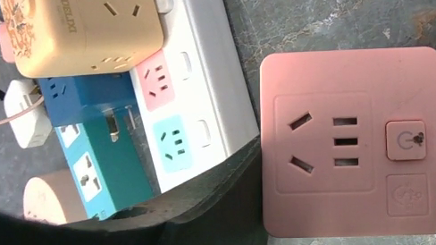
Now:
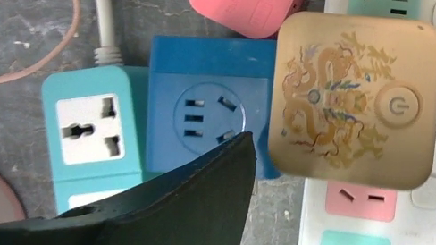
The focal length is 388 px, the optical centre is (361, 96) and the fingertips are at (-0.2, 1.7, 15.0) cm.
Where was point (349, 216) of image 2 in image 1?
[158, 107]
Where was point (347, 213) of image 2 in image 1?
[156, 106]
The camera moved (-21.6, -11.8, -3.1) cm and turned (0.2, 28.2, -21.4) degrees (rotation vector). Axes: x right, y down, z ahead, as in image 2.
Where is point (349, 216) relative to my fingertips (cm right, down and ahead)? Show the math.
Same point in image 1: (158, 107)
Lens distortion: small
Without the rotation = (158, 107) rotated by (-0.2, -28.2, 21.4) degrees = (-185, -52)
Disparity in x = -185 - 349 = -534 px
Pixels from centre = -185 - 361 = -546 px
Depth = (focal length * move right - pixels from centre * move ahead) / disparity = (388 * (-21.6) - (-546) * (-3.1)) / (-534) = (-8380.8 - 1692.6) / (-534) = -10073.4 / (-534) = 18.9 cm
Right of the camera = (x - centre x) * depth / focal length = (349 - 361) * 18.9 / 388 = -0.6 cm
Down from the camera = (y - centre y) * depth / focal length = (216 - 96) * 18.9 / 388 = 5.8 cm
From the fingertips = (right, down, depth) - fingertips = (-0.6, 5.8, 18.9) - (-0.2, 1.7, 15.0) = (-0.4, 4.1, 3.9) cm
Between the fingers? no
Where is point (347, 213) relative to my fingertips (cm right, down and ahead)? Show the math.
Same point in image 1: (156, 106)
Lens distortion: small
Without the rotation = (156, 106) rotated by (-0.2, -28.2, 21.4) degrees = (-188, -55)
Disparity in x = -188 - 347 = -535 px
Pixels from centre = -188 - 361 = -549 px
Depth = (focal length * move right - pixels from centre * move ahead) / disparity = (388 * (-21.6) - (-549) * (-3.1)) / (-535) = (-8380.8 - 1701.9) / (-535) = -10082.7 / (-535) = 18.8 cm
Right of the camera = (x - centre x) * depth / focal length = (347 - 361) * 18.8 / 388 = -0.7 cm
Down from the camera = (y - centre y) * depth / focal length = (213 - 96) * 18.8 / 388 = 5.7 cm
From the fingertips = (right, down, depth) - fingertips = (-0.7, 5.7, 18.8) - (-0.2, 1.7, 15.0) = (-0.5, 4.0, 3.8) cm
Between the fingers? no
